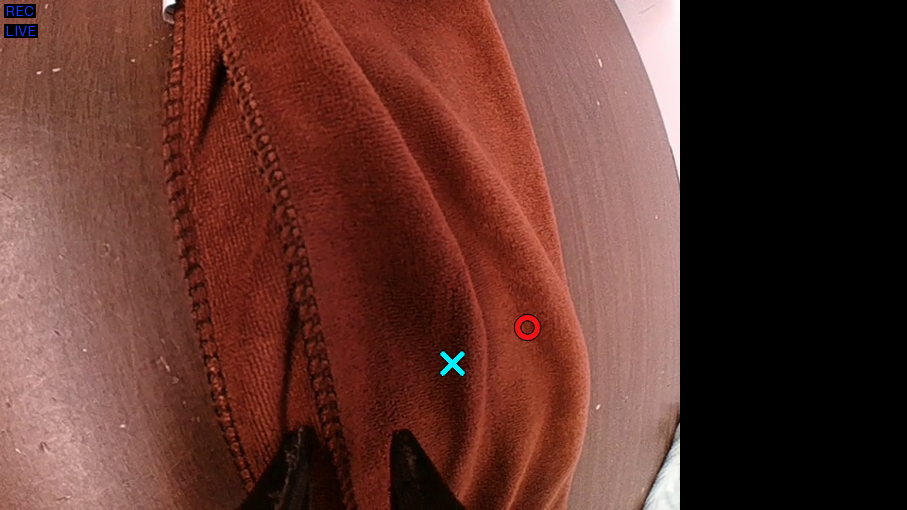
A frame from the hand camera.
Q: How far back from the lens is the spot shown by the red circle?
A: roughly 12.3 cm
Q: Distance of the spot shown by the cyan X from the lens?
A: roughly 10.6 cm
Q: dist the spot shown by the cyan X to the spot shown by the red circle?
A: roughly 4.0 cm
